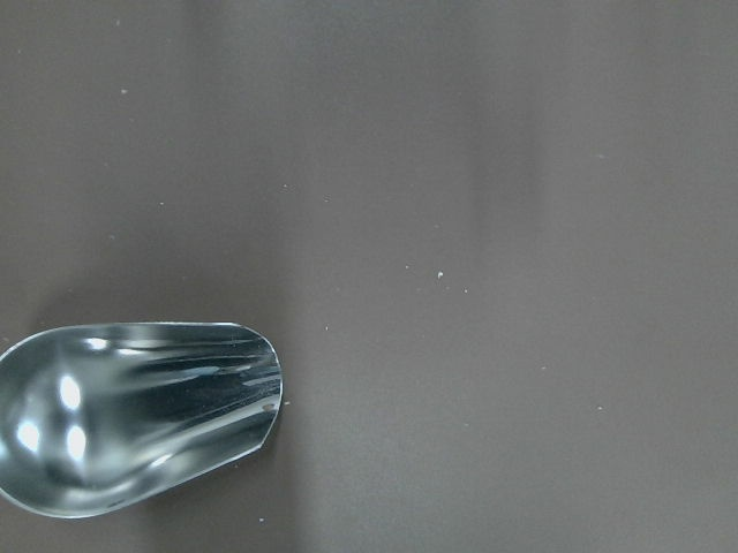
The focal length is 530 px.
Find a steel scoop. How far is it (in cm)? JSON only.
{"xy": [128, 416], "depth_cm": 28.9}
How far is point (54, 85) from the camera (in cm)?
29.3
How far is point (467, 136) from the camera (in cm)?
29.6
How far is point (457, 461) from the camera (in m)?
0.311
